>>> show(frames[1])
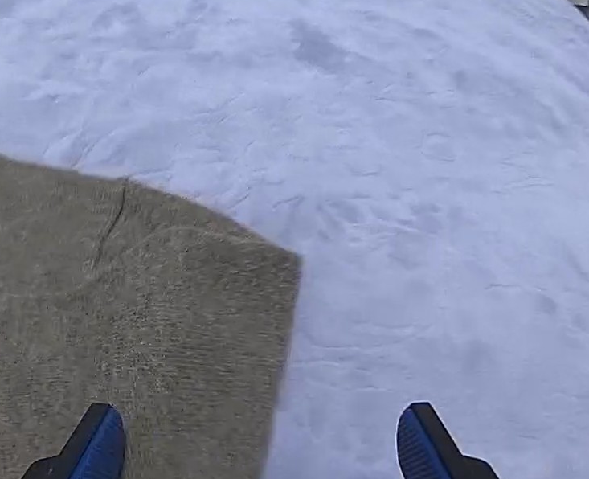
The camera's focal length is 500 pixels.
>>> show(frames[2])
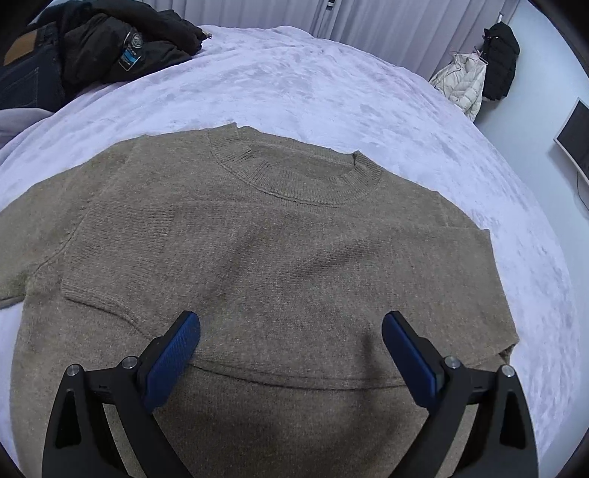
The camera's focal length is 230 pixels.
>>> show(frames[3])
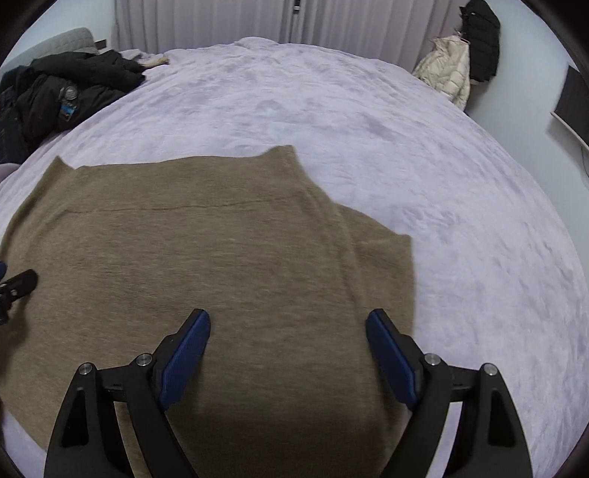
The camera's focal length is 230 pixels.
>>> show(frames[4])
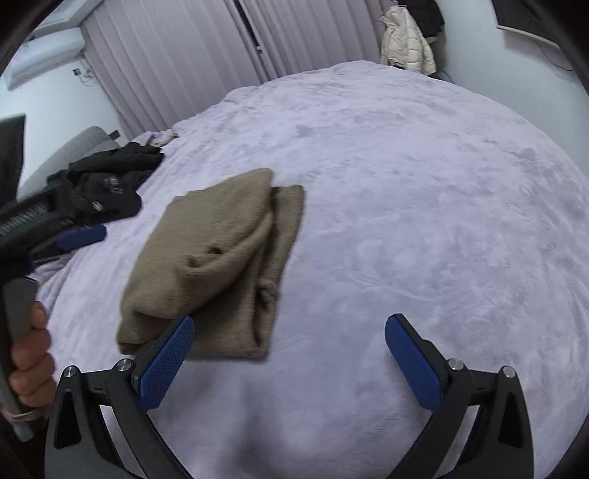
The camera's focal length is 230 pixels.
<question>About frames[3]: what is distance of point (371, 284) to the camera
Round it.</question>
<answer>13 centimetres.</answer>
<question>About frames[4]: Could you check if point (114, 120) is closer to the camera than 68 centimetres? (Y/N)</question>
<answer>N.</answer>
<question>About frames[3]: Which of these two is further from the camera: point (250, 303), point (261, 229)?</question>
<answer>I'd go with point (261, 229).</answer>
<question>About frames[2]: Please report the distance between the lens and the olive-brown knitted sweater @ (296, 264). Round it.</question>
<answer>Depth: 14 centimetres.</answer>
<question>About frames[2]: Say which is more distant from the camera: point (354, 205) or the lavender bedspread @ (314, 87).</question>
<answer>The farther one is the lavender bedspread @ (314, 87).</answer>
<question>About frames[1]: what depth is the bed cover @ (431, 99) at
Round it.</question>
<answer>Depth: 30 centimetres.</answer>
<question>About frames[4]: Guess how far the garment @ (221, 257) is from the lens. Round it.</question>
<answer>That's 17 centimetres.</answer>
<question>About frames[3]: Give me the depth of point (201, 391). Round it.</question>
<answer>Its depth is about 8 centimetres.</answer>
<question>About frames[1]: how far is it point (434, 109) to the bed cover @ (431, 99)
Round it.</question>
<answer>Straight line: 1 centimetre.</answer>
